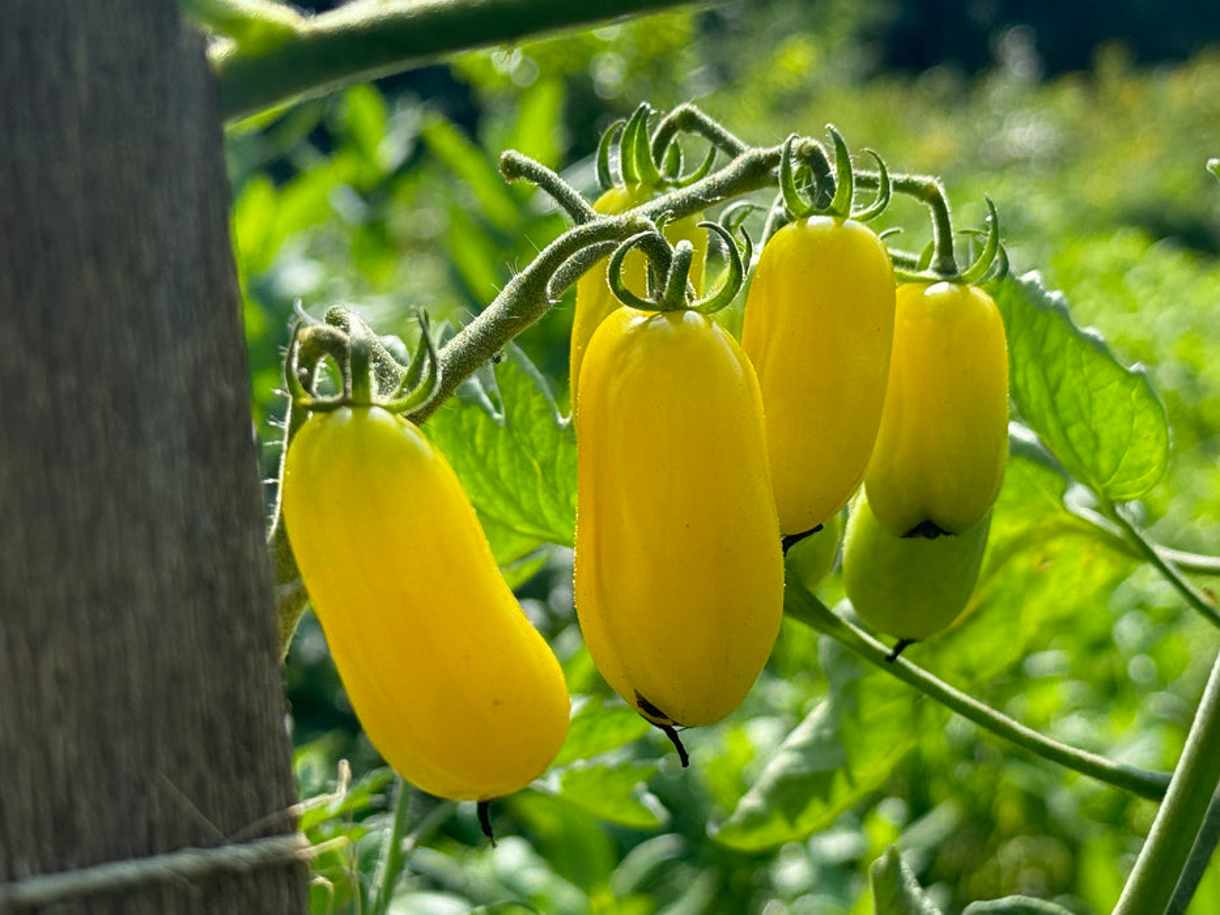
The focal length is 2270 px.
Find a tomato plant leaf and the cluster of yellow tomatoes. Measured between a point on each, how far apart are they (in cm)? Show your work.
Tomato plant leaf: pixel (829, 756), depth: about 48.6 cm
Cluster of yellow tomatoes: pixel (663, 506), depth: about 33.0 cm
Gap in the image plane: about 6.9 cm
Depth gap = 48.6 - 33.0 = 15.6 cm
Total distance = sqrt(gap in the image plane^2 + depth gap^2) = sqrt(6.9^2 + 15.6^2) = 17.1 cm
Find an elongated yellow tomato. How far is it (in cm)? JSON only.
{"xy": [674, 516], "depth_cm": 33.0}
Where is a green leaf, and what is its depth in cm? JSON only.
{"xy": [1082, 394], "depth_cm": 43.9}
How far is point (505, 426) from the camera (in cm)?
43.1
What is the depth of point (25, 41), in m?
0.31
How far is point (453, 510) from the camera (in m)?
0.33
